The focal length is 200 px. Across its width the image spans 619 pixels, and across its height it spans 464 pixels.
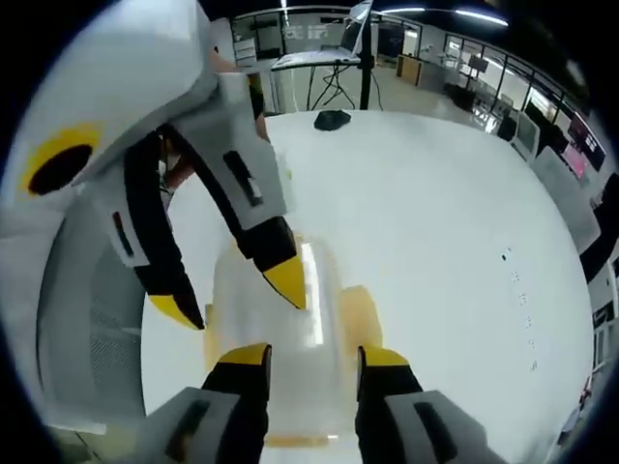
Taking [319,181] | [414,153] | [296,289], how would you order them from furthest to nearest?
1. [414,153]
2. [319,181]
3. [296,289]

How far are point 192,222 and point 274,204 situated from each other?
277mm

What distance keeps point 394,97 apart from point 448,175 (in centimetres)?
302.9

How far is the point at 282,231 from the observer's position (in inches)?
3.76

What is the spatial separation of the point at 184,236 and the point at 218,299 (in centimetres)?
13.2

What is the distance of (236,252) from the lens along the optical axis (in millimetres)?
263

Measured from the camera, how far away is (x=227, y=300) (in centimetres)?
23.1

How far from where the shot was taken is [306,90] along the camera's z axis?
1761 mm

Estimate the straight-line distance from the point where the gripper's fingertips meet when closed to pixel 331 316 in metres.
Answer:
0.093

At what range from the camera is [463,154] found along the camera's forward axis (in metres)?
0.378

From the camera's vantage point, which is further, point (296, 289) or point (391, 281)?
point (391, 281)

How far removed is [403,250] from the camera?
25.3 centimetres

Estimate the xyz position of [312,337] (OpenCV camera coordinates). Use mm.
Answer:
(3, 99, 206)

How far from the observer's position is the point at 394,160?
0.350m

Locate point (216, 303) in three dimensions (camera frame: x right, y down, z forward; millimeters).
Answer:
(-118, 70, 229)

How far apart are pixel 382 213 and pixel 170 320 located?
1.113ft

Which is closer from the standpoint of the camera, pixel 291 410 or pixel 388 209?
pixel 291 410

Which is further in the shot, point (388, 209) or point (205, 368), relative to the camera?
point (388, 209)

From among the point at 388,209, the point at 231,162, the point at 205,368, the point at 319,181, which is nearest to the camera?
the point at 231,162

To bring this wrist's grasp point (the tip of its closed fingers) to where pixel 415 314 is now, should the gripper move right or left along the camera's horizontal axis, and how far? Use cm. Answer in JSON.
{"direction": "right", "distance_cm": 11.3}

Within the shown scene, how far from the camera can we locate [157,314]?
0.219 m

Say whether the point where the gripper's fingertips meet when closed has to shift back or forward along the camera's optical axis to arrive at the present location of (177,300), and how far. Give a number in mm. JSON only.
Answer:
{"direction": "back", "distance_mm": 22}

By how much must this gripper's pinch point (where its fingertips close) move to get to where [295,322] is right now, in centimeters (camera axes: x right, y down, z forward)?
(-2.8, 2.9, 8.8)

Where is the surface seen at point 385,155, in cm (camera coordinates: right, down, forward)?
(15.0, -18.4, 35.9)

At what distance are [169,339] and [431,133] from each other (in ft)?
2.316

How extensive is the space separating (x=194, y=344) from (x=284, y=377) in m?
0.118

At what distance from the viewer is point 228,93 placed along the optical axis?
0.178ft
